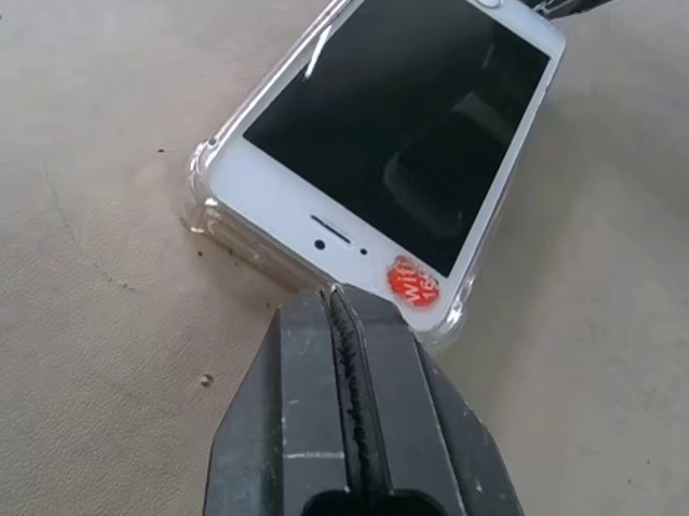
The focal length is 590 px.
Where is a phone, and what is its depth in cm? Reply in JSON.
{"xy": [368, 158], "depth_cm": 12.4}
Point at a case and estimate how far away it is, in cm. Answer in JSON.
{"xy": [207, 218], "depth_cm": 10.9}
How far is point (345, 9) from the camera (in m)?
0.14
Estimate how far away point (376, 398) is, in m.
0.06
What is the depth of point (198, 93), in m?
0.13
